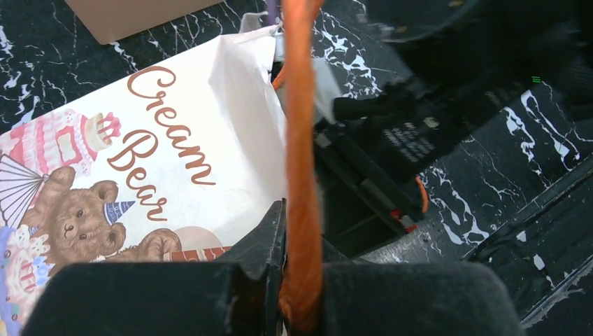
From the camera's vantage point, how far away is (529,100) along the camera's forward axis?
36.4 cm

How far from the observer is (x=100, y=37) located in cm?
33.2

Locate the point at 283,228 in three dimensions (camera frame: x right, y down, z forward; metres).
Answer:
(-0.003, 0.020, 0.106)

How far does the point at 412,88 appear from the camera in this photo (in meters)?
0.18

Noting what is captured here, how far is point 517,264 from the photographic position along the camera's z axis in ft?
1.02

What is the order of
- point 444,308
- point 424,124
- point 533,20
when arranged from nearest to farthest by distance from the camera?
point 444,308, point 533,20, point 424,124

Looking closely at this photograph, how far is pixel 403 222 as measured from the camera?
205mm

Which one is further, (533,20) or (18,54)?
(18,54)

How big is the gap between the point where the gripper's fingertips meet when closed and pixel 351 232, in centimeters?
10.2

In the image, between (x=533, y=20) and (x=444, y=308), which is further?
(x=533, y=20)

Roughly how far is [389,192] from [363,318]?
0.576 ft

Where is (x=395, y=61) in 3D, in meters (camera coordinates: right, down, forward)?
(0.127, -0.133, 0.365)

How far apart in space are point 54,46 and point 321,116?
1.099ft

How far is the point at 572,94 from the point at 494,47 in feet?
0.17

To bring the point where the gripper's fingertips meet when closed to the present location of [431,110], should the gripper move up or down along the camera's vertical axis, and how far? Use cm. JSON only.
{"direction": "up", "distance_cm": 5.5}

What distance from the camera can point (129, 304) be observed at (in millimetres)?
31

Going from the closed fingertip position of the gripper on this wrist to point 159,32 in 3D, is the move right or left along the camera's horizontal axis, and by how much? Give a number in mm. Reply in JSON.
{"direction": "left", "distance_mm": 153}

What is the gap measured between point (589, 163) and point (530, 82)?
11.32 inches

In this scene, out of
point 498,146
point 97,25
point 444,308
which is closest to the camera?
point 444,308

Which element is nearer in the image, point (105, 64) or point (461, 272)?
point (461, 272)

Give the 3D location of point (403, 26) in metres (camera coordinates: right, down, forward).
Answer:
(0.049, -0.062, 0.130)

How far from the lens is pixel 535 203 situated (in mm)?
330

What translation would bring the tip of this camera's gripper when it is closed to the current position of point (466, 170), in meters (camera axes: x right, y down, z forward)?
(0.197, -0.019, 0.184)

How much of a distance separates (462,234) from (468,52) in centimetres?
23.6

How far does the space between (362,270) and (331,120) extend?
0.17m

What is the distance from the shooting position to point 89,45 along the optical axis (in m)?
0.34

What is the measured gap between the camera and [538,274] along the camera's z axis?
311mm
